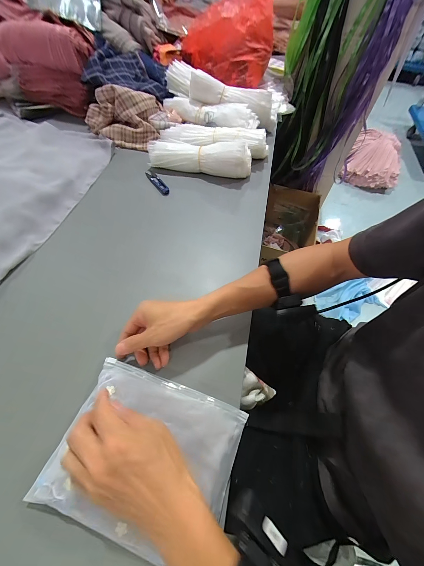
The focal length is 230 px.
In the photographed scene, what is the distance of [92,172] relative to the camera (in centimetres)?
58.9

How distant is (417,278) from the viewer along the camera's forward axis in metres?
0.265

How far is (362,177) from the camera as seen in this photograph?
5.664 ft

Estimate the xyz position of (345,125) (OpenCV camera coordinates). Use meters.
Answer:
(0.606, -0.708, 1.028)

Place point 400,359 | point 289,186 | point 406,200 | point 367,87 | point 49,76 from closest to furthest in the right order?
point 400,359 < point 49,76 < point 367,87 < point 289,186 < point 406,200

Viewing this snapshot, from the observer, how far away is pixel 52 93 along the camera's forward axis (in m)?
0.705

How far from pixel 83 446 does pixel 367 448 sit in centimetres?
30.4

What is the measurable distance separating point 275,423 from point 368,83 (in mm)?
1253

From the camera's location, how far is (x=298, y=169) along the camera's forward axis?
3.754ft

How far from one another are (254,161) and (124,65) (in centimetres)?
46.2

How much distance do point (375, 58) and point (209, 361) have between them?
121.2cm

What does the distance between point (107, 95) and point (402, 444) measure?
888 millimetres

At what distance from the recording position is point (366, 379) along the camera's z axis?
313 millimetres

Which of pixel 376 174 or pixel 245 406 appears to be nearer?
pixel 245 406

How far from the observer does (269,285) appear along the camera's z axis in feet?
1.120

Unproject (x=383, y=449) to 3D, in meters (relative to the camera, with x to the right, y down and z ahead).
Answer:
(0.186, 0.181, 0.237)

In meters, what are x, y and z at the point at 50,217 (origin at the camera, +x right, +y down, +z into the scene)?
(-0.336, -0.135, 0.504)

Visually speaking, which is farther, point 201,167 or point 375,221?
point 375,221

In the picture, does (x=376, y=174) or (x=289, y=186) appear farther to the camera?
(x=376, y=174)

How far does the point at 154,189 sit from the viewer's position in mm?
577

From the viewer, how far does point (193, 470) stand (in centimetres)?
27.8

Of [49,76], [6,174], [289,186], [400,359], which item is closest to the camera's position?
[400,359]

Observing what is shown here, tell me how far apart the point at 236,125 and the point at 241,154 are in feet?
0.460
